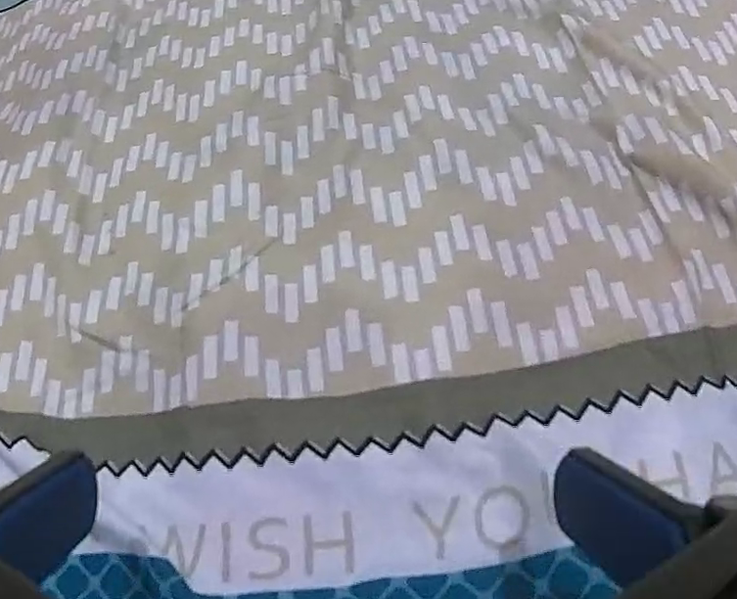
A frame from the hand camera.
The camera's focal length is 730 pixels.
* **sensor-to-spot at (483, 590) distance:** 18.4 cm
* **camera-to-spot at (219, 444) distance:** 21.0 cm
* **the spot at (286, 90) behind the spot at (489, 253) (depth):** 5.1 cm
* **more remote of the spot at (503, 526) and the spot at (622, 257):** the spot at (622, 257)
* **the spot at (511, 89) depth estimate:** 27.6 cm
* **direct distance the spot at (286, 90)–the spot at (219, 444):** 15.1 cm
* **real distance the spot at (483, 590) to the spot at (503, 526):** 1.9 cm
